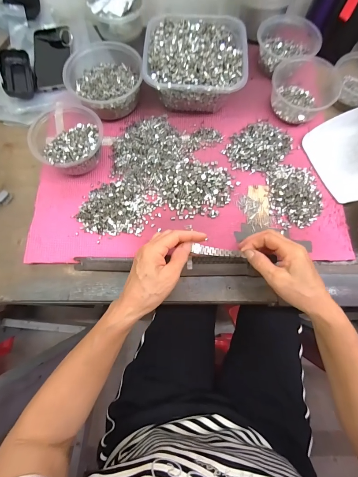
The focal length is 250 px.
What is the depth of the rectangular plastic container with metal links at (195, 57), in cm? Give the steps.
Edge pixels: (142, 63), (248, 63)
True size ≈ 19.6 cm
Apparent size = 248 − 142 = 106 px
Depth = focal length × true size ÷ apparent size = 250 × 19.6 ÷ 106 = 46.2 cm
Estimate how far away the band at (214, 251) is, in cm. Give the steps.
Edge pixels: (191, 248), (243, 255)
True size ≈ 7.5 cm
Apparent size = √((243 − 191)² + (255 − 248)²) = 52 px
Depth = focal length × true size ÷ apparent size = 250 × 7.5 ÷ 52 = 36.1 cm
